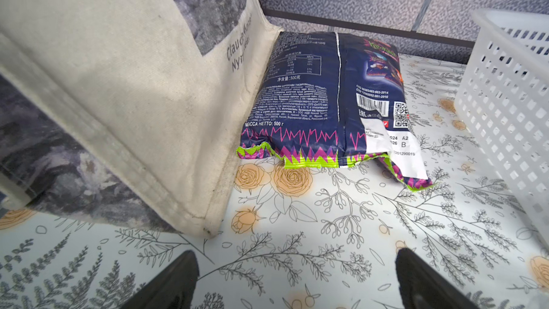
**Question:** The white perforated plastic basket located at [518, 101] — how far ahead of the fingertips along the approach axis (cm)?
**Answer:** The axial distance from the jaws to the white perforated plastic basket located at [518, 101] is 12.0 cm.

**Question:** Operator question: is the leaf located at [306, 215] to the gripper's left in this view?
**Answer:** No

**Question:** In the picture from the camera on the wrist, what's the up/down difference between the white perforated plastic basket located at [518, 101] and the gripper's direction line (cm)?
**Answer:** In the gripper's frame, the white perforated plastic basket located at [518, 101] sits relative to its pointing line, up or down, at 3.4 cm up.

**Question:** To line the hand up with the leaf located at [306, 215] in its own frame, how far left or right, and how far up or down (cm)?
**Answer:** Aligning the claw with the leaf located at [306, 215] in the tool frame takes 1.0 cm to the right and 4.3 cm down.

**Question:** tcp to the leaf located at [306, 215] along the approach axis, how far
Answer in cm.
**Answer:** To be level with the leaf located at [306, 215], the gripper must still advance 6.7 cm.

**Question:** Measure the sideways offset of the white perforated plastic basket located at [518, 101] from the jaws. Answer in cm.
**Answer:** The lateral offset of the white perforated plastic basket located at [518, 101] from the gripper fingertips is 20.6 cm to the right.

